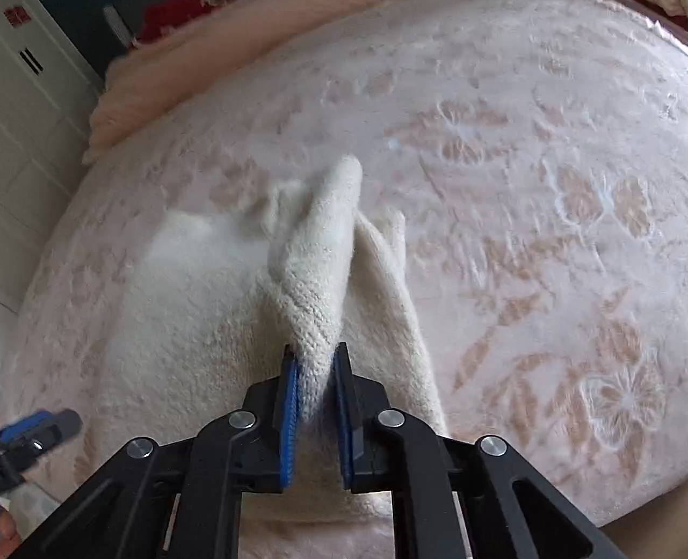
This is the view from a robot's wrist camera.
Q1. Find the distance between pixel (127, 150) and the camera.
A1. 29.9 in

Q2. Which one is closer to the lens, pixel (119, 147) or pixel (346, 547), in this image?
A2. pixel (346, 547)

Q3. How far are pixel (291, 320) and pixel (497, 383) from each other?
A3. 5.2 in

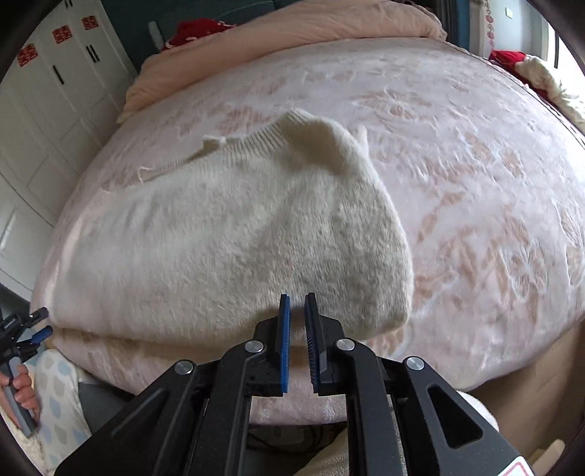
Q4. Find the distance between pixel (311, 237) and the camera.
A4. 5.3 in

Q5. Which one is closer to the lens, pixel (183, 391) or pixel (275, 209), in this image?
A5. pixel (183, 391)

Q6. How far are pixel (255, 282) and pixel (275, 209) from each other?
A6. 2.2 in

